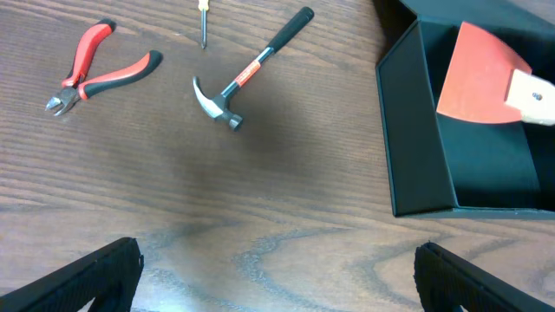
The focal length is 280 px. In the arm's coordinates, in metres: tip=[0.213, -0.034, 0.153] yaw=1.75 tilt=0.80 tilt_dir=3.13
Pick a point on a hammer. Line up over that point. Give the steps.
Hammer: at (214, 107)
Going straight down, the gripper lands at: (241, 252)
Error right in the picture: about -0.034 m
Error up in the picture: about 0.133 m
Picture right, in the arm's axes = (cos(yaw), sin(yaw)) = (cos(1.75), sin(1.75)) = (-0.178, 0.984)
Picture up, in the arm's axes = (-sin(yaw), cos(yaw)) = (-0.984, -0.178)
Move = error right * picture right + error up * picture up = -0.034 * (-0.178, 0.984) + 0.133 * (-0.984, -0.178) = (-0.125, -0.057) m
Goal = tip + move = (0.213, -0.034) + (-0.125, -0.057) = (0.088, -0.091) m
Distance to move = sqrt((-0.125)^2 + (-0.057)^2) = 0.137 m
Already lined up (within 0.02 m)? 0.137 >= 0.02, so no
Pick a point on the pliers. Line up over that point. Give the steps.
Pliers: at (78, 90)
Going straight down, the gripper lands at: (241, 252)
Error right in the picture: about -0.156 m
Error up in the picture: about 0.138 m
Picture right, in the arm's axes = (cos(yaw), sin(yaw)) = (cos(1.75), sin(1.75)) = (-0.178, 0.984)
Picture up, in the arm's axes = (-sin(yaw), cos(yaw)) = (-0.984, -0.178)
Move = error right * picture right + error up * picture up = -0.156 * (-0.178, 0.984) + 0.138 * (-0.984, -0.178) = (-0.108, -0.178) m
Goal = tip + move = (0.213, -0.034) + (-0.108, -0.178) = (0.105, -0.212) m
Distance to move = sqrt((-0.108)^2 + (-0.178)^2) = 0.208 m
Already lined up (within 0.02 m)? 0.208 >= 0.02, so no
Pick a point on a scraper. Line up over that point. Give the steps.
Scraper: at (494, 94)
Going straight down, the gripper lands at: (241, 252)
Error right in the picture: about 0.199 m
Error up in the picture: about 0.130 m
Picture right, in the arm's axes = (cos(yaw), sin(yaw)) = (cos(1.75), sin(1.75)) = (-0.178, 0.984)
Picture up, in the arm's axes = (-sin(yaw), cos(yaw)) = (-0.984, -0.178)
Move = error right * picture right + error up * picture up = 0.199 * (-0.178, 0.984) + 0.130 * (-0.984, -0.178) = (-0.163, 0.173) m
Goal = tip + move = (0.213, -0.034) + (-0.163, 0.173) = (0.050, 0.139) m
Distance to move = sqrt((-0.163)^2 + 0.173^2) = 0.238 m
Already lined up (within 0.02 m)? 0.238 >= 0.02, so no
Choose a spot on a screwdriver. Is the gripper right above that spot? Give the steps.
Screwdriver: at (203, 24)
Going straight down, the gripper lands at: (241, 252)
Error right in the picture: about -0.055 m
Error up in the picture: about 0.237 m
Picture right, in the arm's axes = (cos(yaw), sin(yaw)) = (cos(1.75), sin(1.75)) = (-0.178, 0.984)
Picture up, in the arm's axes = (-sin(yaw), cos(yaw)) = (-0.984, -0.178)
Move = error right * picture right + error up * picture up = -0.055 * (-0.178, 0.984) + 0.237 * (-0.984, -0.178) = (-0.223, -0.096) m
Goal = tip + move = (0.213, -0.034) + (-0.223, -0.096) = (-0.010, -0.130) m
Distance to move = sqrt((-0.223)^2 + (-0.096)^2) = 0.243 m
Lined up (within 0.02 m)? 0.243 >= 0.02, so no
